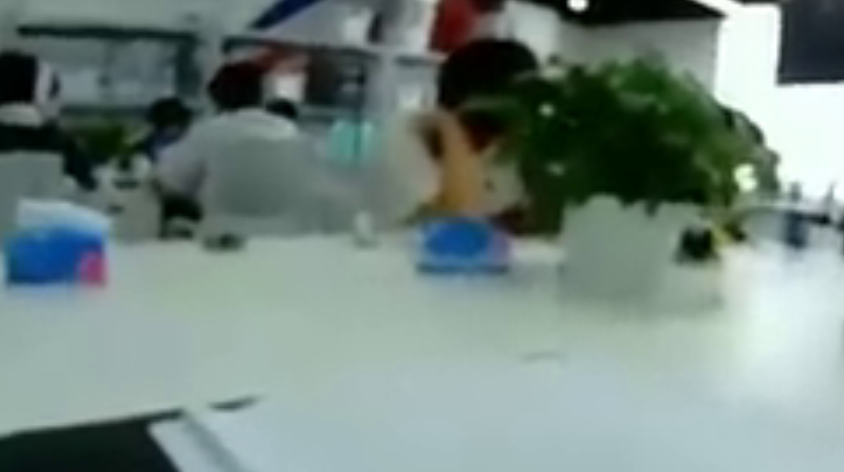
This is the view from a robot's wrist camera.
Is a finger opening of 5.7 inches too small for the potted plant?
Yes.

Would moving the potted plant left or right bring it to the horizontal centre of the image?
Left.

